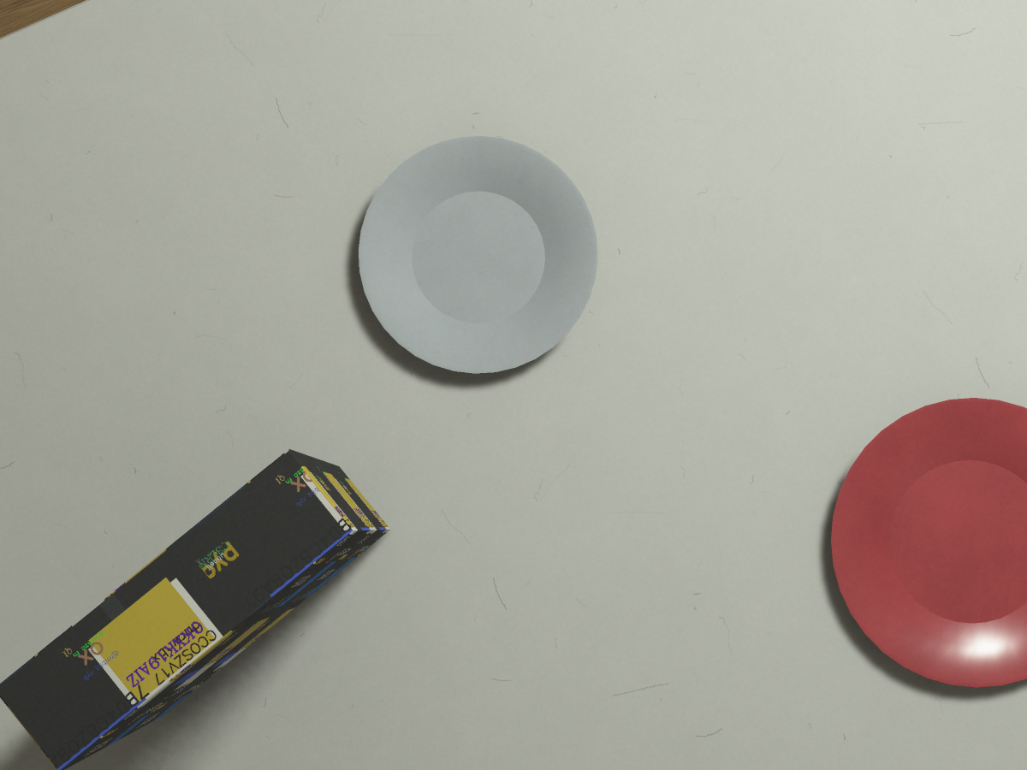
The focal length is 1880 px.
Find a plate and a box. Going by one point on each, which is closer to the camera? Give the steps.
Plate: at (477, 254), depth ≈ 127.8 cm
Box: at (192, 607), depth ≈ 97.5 cm
Depths: 97.5 < 127.8
Closer to the camera: box
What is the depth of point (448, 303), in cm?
127.6
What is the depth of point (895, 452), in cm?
126.0
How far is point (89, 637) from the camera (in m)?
0.97
